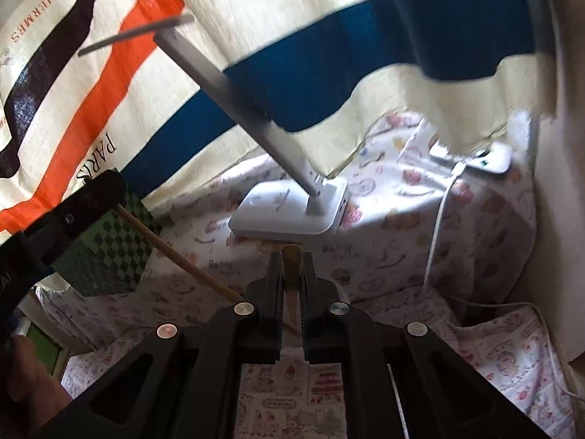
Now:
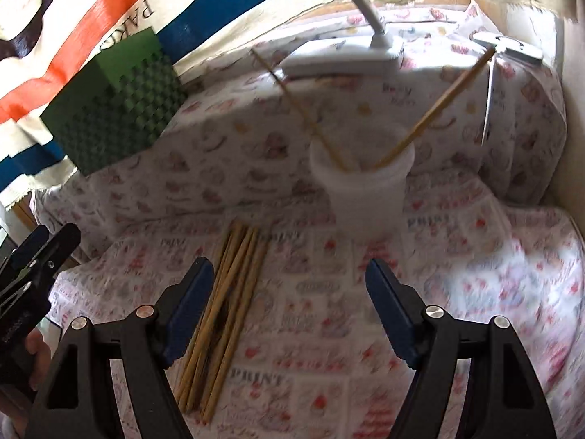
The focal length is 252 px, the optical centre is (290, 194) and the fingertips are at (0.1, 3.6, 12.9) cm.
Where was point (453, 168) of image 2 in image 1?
[410, 288]
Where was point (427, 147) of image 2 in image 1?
[379, 279]
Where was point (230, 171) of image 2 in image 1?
[203, 306]
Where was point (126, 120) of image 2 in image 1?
[109, 272]
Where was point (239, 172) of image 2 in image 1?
[211, 308]
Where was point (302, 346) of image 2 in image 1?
out of view
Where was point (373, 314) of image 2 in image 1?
[322, 427]
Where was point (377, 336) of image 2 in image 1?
out of view
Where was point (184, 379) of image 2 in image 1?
out of view
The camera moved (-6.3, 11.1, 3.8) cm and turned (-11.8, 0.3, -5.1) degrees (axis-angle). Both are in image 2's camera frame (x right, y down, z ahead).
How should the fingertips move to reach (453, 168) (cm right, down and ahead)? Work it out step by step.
In image 1: (410, 288)
Lens distortion: too large to triangulate
Depth ≈ 27.9 cm
Right of the camera ≈ 21.3 cm
Down from the camera ≈ -3.3 cm
Offset = (right, down, depth) - fingertips = (21.3, -3.3, 27.9) - (0.1, 3.6, 12.9) = (21.2, -6.9, 15.0) cm
If I closed now, would that point be between the fingertips? no
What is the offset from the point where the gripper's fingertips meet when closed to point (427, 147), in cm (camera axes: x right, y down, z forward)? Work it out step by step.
In image 1: (379, 279)
Lens distortion: too large to triangulate
Depth ≈ 26.6 cm
Right of the camera ≈ 16.3 cm
Down from the camera ≈ -5.5 cm
Offset = (right, down, depth) - fingertips = (16.3, -5.5, 26.6) - (0.1, 3.6, 12.9) = (16.2, -9.1, 13.7) cm
If I closed now, would that point be between the fingertips? no
